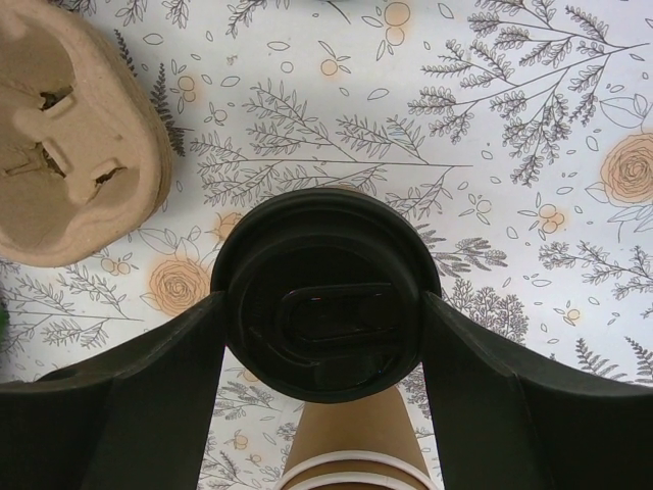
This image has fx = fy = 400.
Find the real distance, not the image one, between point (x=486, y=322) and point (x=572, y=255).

65 mm.

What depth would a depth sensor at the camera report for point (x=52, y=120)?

209 mm.

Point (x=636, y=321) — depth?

249 mm.

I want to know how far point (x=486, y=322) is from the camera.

255 mm.

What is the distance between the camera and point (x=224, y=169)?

231 mm.

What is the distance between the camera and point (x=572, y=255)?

238 mm.

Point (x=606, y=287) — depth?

243 mm.

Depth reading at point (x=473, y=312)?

253 mm.

